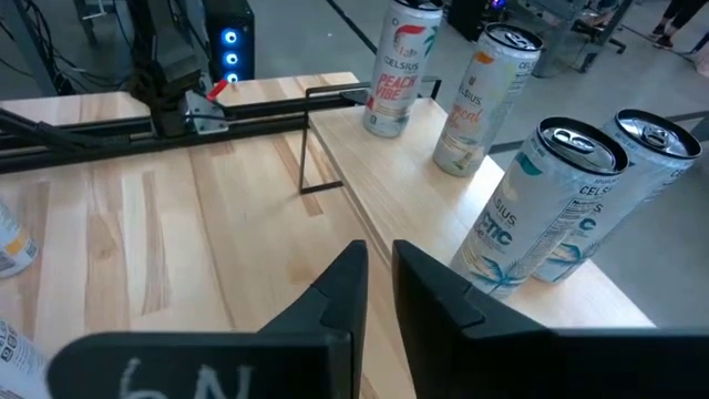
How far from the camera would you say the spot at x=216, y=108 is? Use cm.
It's 63.9 cm away.
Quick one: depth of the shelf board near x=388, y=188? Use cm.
39.1 cm.
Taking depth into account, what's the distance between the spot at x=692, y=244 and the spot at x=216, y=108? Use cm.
I get 238.0 cm.
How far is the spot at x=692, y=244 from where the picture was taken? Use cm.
About 185.2 cm from the camera.
